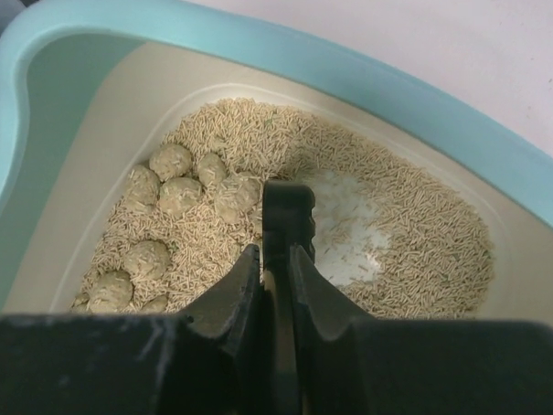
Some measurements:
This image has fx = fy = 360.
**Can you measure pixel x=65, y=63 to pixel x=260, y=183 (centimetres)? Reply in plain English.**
roughly 15.6 cm

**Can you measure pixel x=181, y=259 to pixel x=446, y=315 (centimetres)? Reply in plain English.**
roughly 21.0 cm

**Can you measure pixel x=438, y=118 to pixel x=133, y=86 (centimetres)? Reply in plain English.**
roughly 19.0 cm

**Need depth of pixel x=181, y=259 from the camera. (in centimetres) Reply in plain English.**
Looks like 29.4 cm.

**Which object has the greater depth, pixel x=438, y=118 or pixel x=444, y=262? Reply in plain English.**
The more distant is pixel x=444, y=262.

